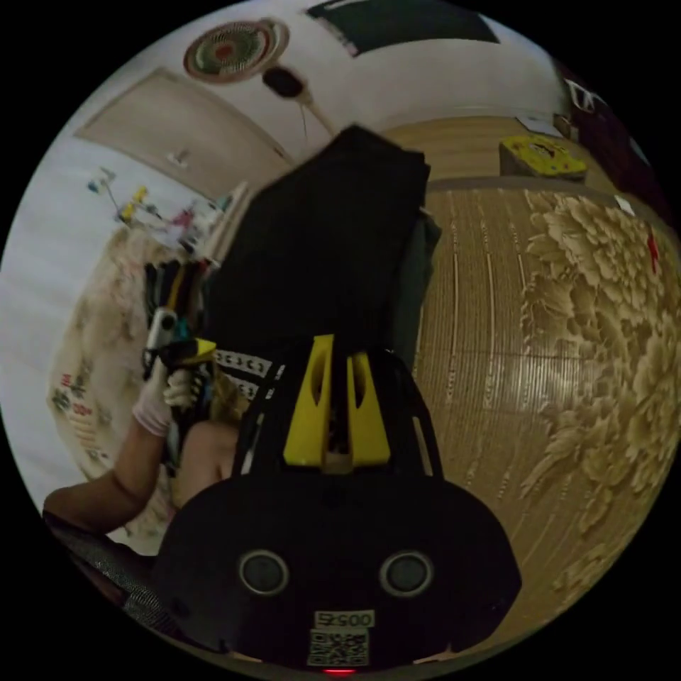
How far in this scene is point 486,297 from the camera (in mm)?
267

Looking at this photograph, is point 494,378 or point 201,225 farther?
point 201,225

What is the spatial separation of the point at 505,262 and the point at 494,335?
133mm

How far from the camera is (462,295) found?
29.0cm

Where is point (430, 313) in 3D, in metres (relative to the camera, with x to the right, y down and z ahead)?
(0.150, -0.055, 0.315)

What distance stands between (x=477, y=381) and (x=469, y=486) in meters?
0.166

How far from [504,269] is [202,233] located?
1724 millimetres

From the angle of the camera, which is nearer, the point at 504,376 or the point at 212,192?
the point at 504,376

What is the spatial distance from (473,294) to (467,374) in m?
0.132

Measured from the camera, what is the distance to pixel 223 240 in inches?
40.00

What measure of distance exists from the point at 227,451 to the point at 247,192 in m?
1.503

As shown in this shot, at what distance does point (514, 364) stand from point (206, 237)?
5.673ft

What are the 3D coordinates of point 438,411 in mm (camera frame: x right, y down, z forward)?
(152, 102, 279)

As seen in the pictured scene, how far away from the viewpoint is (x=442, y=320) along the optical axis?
0.302 metres

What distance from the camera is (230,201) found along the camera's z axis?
1.042 m

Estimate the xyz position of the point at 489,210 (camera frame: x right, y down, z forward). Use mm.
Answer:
(293, -267, 270)

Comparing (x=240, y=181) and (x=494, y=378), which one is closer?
(x=494, y=378)

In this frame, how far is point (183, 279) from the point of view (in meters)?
0.581

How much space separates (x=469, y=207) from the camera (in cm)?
29.3

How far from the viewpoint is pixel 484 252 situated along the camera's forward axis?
27.4cm

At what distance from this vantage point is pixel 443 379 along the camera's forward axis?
0.285m
